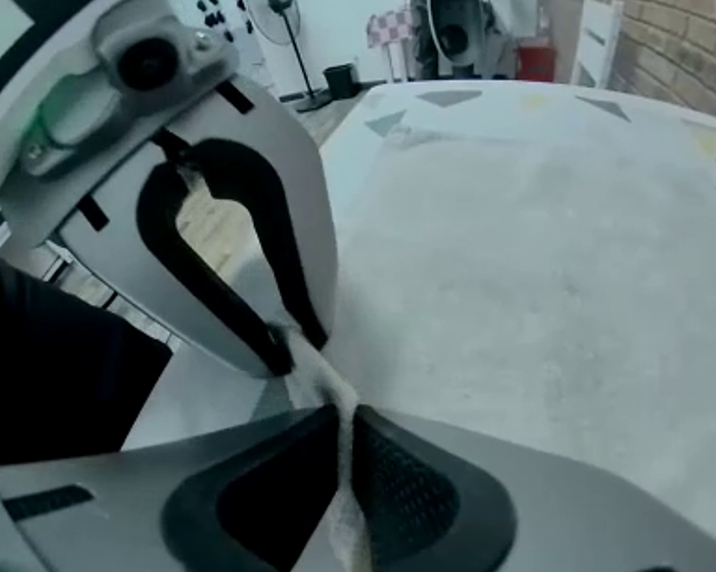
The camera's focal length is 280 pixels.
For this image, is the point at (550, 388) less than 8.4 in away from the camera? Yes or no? yes
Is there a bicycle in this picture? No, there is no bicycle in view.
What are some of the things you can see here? Two grippers, pale cloth, a standing fan, a dark bin and a brick wall.
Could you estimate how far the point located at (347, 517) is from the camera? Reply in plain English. From the lens, the point located at (347, 517) is about 4 in away.
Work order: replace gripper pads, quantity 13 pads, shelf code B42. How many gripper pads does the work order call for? The work order calls for 13 pads.
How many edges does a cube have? A cube has twelve edges.
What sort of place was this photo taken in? It was taken indoors, in a room with white walls and some brickwork.
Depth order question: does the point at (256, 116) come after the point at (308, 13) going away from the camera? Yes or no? no
